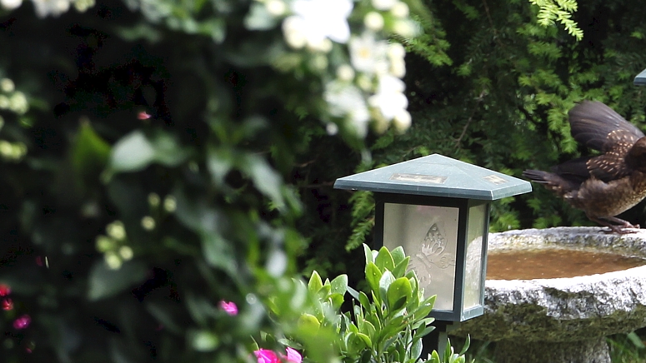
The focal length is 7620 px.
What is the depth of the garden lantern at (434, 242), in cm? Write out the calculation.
Endpoints: (334, 187), (531, 187)
Real size ≈ 27.0 cm
Apparent size = 531 − 334 = 197 px
Distance from the camera = focal length × real size ÷ apparent size = 7620 × 27.0 ÷ 197 = 1044.4 cm
